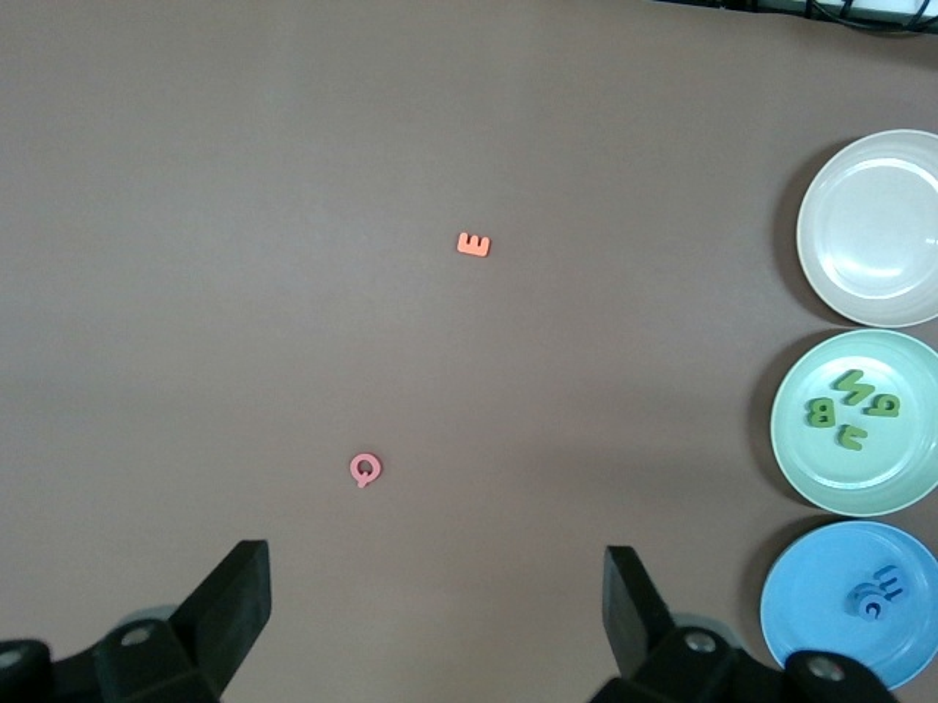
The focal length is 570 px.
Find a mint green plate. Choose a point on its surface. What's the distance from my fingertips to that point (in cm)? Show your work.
Where the fingertips would meet: at (437, 572), depth ≈ 16.4 cm
Mint green plate: at (855, 410), depth ≈ 60.5 cm
Forward = object depth - fingertip depth = 60.5 - 16.4 = 44.1 cm
Right of the fingertips ≈ 42.0 cm
Down from the fingertips ≈ -0.5 cm
Total distance = sqrt(forward^2 + right^2 + down^2) = sqrt(44.1^2 + 42.0^2 + (-0.5)^2) = 60.9 cm
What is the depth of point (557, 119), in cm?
59.6
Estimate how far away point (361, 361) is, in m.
0.622
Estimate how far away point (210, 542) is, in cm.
64.4
